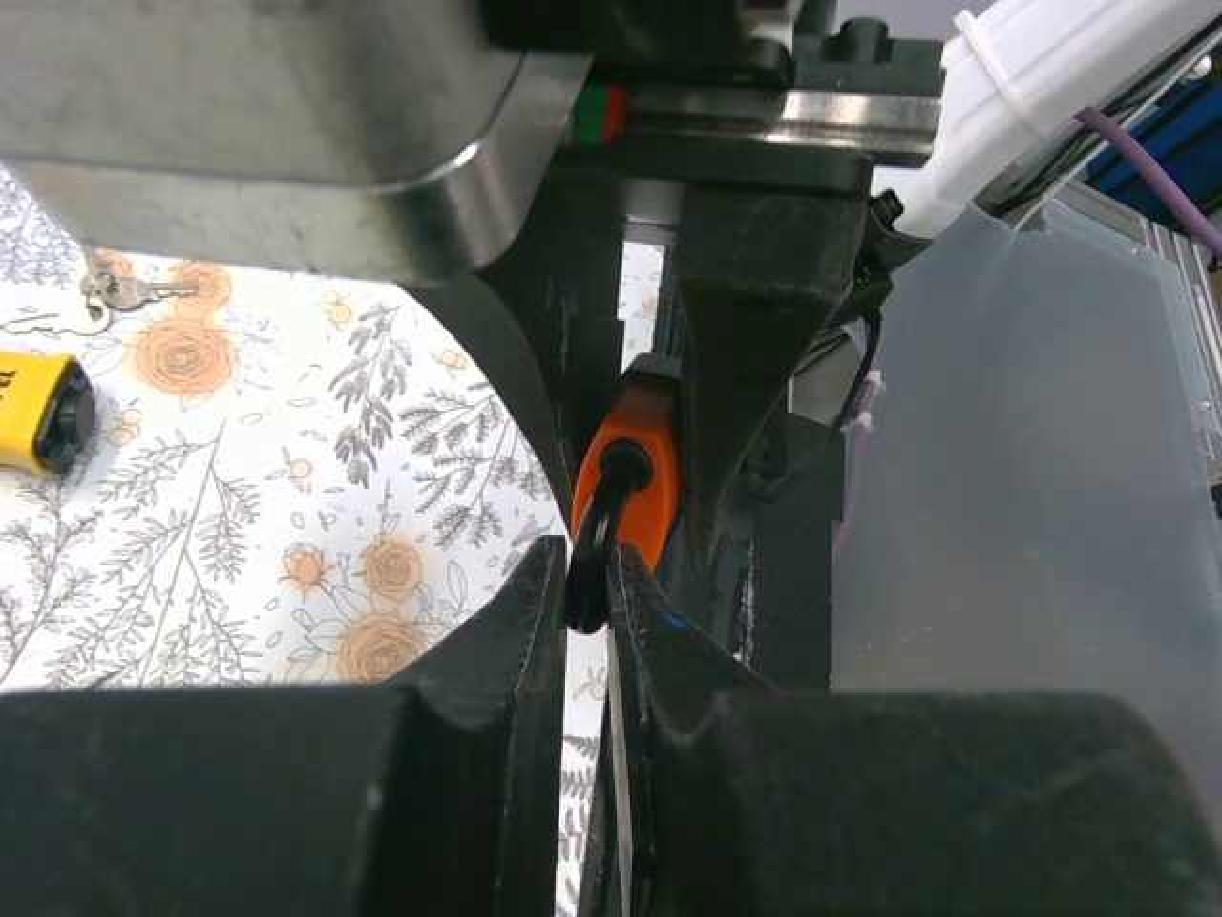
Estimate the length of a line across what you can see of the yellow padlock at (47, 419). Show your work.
Physical span ≈ 4.8 cm
Edge pixels: (47, 356), (47, 472)
Apparent span = 472 − 356 = 116 px
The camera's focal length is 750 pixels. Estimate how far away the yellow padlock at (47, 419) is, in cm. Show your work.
Distance from the camera = focal length × physical span / apparent span = 750 × 4.8 / 116 = 31.0 cm
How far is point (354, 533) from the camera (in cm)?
34.9
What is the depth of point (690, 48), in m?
0.082
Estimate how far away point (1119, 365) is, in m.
0.648
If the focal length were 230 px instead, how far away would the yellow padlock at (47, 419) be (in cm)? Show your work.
Distance from the camera = focal length × physical span / apparent span = 230 × 4.8 / 116 = 9.5 cm
